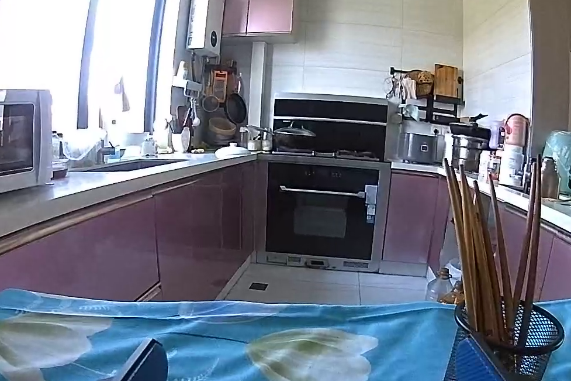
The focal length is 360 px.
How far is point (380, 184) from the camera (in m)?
2.357
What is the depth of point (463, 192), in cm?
30.1
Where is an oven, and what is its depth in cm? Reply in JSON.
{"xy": [324, 218], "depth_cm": 248.3}
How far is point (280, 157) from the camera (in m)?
2.387
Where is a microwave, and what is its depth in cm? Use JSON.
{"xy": [13, 149], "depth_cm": 61.5}
